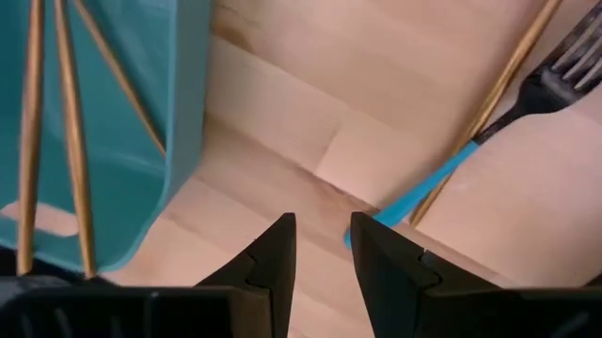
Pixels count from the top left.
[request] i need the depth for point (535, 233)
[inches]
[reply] It's roughly 6.5 inches from the lens.
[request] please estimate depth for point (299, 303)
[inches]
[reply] It's roughly 9.0 inches from the lens.
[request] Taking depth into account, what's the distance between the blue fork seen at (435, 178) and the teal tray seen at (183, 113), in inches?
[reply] ~5.2 inches
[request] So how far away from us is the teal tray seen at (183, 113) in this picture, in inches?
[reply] 5.7 inches or so.
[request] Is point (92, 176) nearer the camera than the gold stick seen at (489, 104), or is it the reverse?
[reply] The gold stick seen at (489, 104) is nearer.
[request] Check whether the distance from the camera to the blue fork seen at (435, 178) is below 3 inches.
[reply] no
